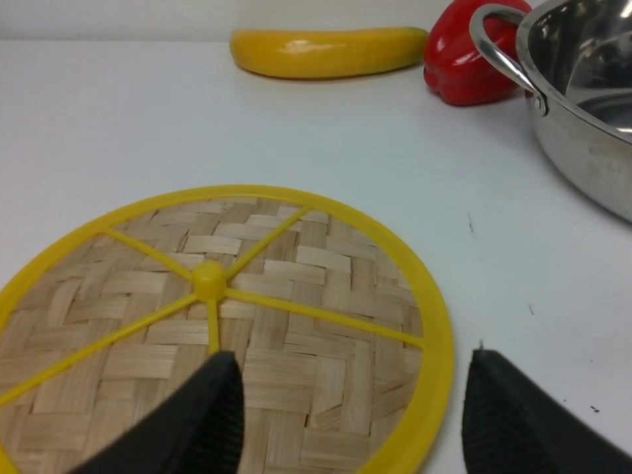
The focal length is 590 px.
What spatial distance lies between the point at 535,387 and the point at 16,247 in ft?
1.03

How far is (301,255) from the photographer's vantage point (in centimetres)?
30.0

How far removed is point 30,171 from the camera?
1.278 ft

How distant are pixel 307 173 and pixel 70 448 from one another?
225mm

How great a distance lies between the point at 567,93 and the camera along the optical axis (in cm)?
43.2

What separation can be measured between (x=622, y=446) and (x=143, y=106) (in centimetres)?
37.8

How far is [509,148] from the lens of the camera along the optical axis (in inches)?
16.52

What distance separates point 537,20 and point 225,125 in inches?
8.79

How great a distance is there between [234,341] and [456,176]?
208mm

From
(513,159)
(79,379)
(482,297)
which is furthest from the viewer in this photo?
(513,159)

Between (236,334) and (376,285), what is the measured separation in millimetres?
75

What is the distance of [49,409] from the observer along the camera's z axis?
23.6 cm

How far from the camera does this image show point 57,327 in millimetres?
268

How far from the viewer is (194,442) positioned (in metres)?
0.09

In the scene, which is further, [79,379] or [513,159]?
[513,159]

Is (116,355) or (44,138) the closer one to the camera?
(116,355)

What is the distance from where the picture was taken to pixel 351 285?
0.941 ft

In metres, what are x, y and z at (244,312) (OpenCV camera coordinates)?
(-0.031, 0.033, 0.264)

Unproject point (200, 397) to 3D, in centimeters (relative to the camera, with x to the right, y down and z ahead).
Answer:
(-1.8, 2.5, 9.4)

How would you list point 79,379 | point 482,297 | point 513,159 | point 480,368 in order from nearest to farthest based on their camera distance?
point 480,368 → point 79,379 → point 482,297 → point 513,159

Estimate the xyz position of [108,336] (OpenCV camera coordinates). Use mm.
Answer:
(-89, 43, 259)

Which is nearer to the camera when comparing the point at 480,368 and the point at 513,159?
the point at 480,368

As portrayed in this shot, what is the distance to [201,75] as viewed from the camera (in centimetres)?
49.1
